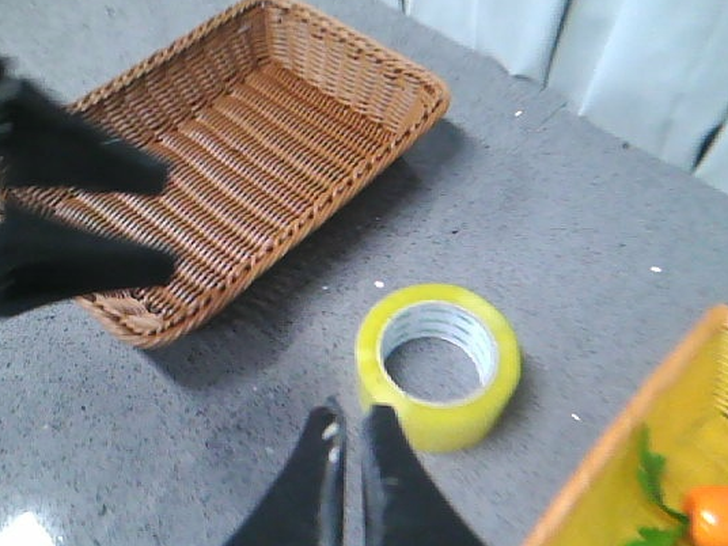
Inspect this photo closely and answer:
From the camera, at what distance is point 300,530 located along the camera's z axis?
0.076 m

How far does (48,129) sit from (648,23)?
438mm

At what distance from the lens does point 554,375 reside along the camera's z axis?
1.611 ft

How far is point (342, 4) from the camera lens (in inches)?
28.99

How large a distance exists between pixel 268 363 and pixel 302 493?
417 millimetres

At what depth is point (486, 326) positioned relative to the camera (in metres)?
0.462

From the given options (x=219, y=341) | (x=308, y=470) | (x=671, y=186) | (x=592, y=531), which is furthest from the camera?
(x=671, y=186)

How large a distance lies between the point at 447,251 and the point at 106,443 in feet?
0.978

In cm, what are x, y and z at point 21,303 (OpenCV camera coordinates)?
(-13.0, 1.2, 25.2)

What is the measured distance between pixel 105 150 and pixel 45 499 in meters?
0.268

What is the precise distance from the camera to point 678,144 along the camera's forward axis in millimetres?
578

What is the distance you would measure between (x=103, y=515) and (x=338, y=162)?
1.091 feet

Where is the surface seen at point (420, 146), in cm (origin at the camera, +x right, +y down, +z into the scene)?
(5.2, -11.8, 62.0)

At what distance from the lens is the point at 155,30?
715mm

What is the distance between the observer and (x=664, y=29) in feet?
1.663

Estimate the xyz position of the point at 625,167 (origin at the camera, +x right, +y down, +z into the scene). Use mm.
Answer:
(234, -94, 605)

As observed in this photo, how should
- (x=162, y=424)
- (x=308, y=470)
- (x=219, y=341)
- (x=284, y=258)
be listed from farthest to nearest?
(x=284, y=258), (x=219, y=341), (x=162, y=424), (x=308, y=470)

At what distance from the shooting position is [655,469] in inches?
16.21

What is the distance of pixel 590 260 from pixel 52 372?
427 millimetres

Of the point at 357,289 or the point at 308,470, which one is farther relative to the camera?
the point at 357,289

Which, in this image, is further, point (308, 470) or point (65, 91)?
point (65, 91)

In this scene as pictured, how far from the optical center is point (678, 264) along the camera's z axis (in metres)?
0.547

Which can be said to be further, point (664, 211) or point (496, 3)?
point (496, 3)
